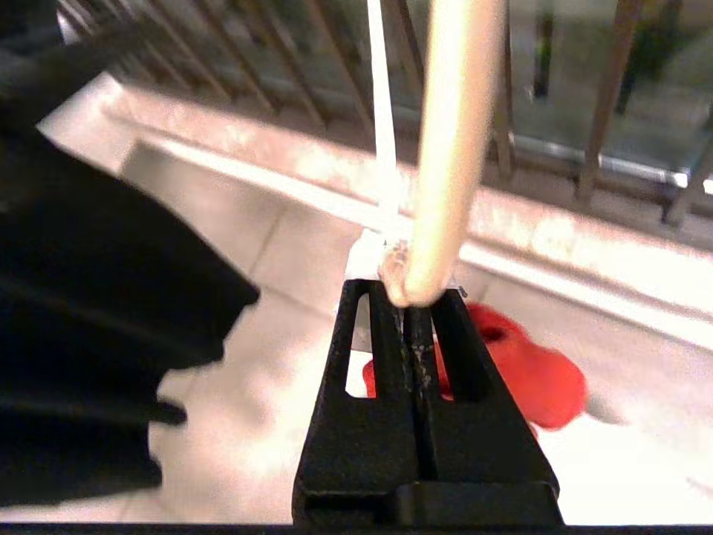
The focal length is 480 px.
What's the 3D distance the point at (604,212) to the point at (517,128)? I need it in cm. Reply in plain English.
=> The estimated distance from the point at (517,128) to the point at (604,212) is 17.8 centimeters.
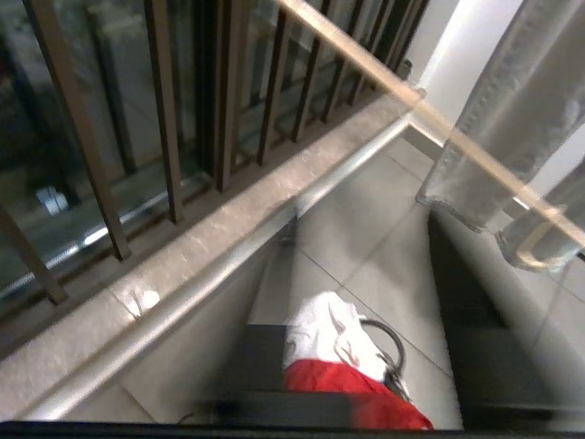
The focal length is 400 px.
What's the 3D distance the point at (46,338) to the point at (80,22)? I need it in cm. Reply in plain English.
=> The estimated distance from the point at (80,22) to the point at (46,338) is 53.0 centimeters.
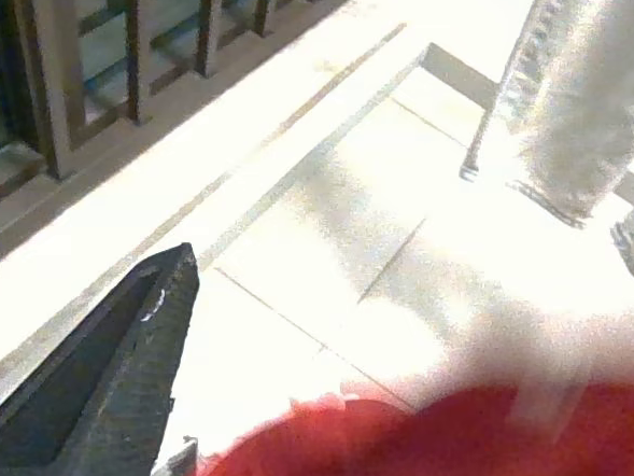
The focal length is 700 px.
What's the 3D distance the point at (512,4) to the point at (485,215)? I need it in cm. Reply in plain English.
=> The estimated distance from the point at (485,215) to the point at (512,4) is 39.8 centimeters.
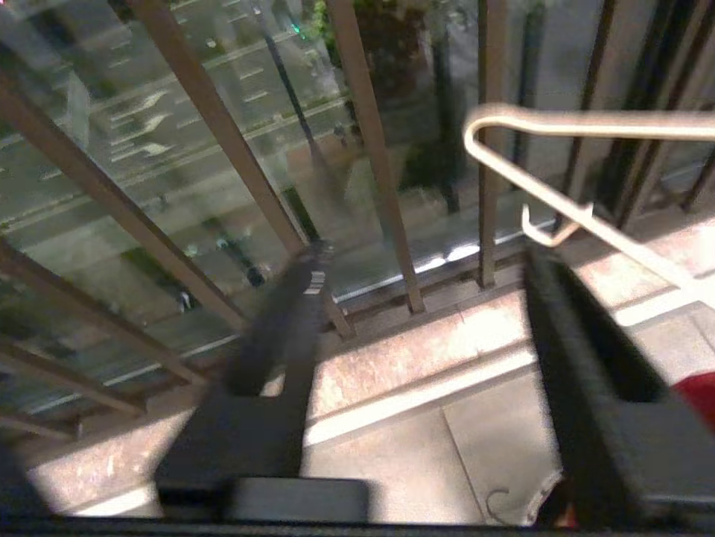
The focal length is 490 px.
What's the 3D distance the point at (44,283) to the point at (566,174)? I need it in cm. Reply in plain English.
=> The estimated distance from the point at (566,174) to the point at (44,283) is 68.7 centimeters.
